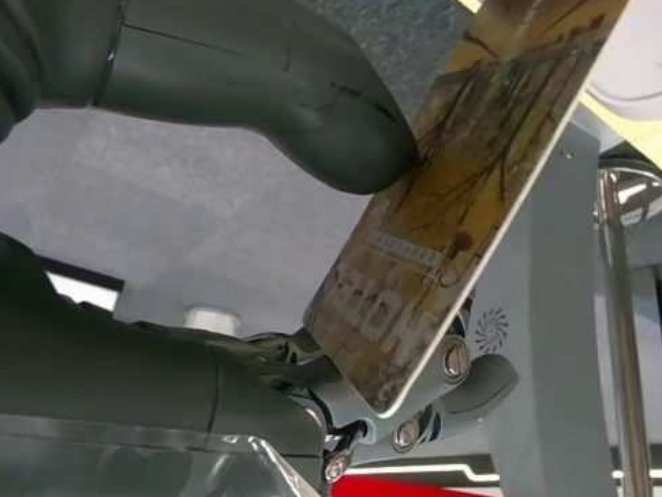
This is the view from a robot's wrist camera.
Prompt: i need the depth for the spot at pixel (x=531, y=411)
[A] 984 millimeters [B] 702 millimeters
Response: A

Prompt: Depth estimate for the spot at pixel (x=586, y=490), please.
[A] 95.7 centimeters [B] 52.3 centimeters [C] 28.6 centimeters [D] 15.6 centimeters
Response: A

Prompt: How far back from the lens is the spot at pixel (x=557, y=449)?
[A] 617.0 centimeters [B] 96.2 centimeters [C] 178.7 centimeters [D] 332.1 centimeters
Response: B

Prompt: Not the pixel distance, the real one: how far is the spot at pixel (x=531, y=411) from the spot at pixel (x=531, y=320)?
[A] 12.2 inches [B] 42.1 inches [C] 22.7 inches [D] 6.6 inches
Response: D

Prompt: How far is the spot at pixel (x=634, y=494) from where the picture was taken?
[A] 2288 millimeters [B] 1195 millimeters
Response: B

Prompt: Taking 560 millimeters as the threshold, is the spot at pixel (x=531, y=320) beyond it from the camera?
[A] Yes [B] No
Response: A

